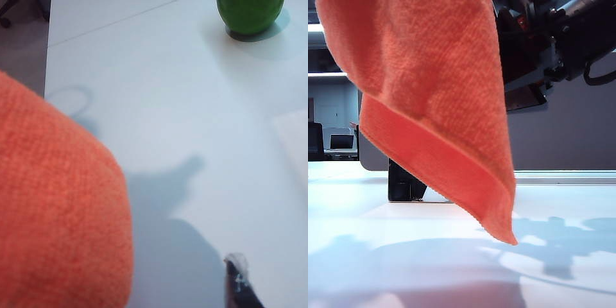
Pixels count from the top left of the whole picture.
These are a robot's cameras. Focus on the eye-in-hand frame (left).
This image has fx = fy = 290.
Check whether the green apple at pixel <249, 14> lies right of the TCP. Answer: Yes
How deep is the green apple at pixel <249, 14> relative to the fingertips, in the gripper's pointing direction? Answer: 30.5 centimetres
